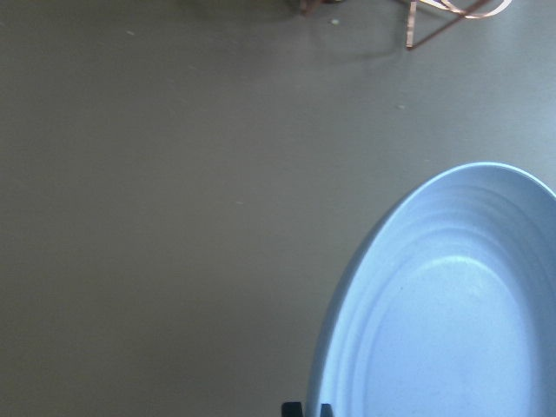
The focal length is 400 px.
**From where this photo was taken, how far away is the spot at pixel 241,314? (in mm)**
Estimated at 268 millimetres.

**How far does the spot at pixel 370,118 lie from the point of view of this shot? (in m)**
Around 0.312 metres.

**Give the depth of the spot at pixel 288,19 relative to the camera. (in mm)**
About 290 millimetres from the camera.

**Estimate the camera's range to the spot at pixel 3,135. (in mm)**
Somewhere near 223 millimetres.

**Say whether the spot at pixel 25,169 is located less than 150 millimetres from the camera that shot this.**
no

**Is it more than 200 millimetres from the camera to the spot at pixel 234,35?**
yes

